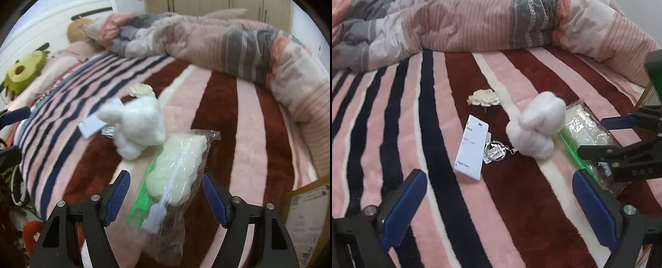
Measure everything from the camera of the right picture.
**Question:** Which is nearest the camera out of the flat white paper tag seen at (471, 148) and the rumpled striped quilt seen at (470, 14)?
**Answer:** the flat white paper tag

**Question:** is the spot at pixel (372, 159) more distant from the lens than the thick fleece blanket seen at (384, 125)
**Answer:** no

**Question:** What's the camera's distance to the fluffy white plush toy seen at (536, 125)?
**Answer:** 220 mm

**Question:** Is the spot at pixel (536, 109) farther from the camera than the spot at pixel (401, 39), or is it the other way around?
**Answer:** the spot at pixel (401, 39)

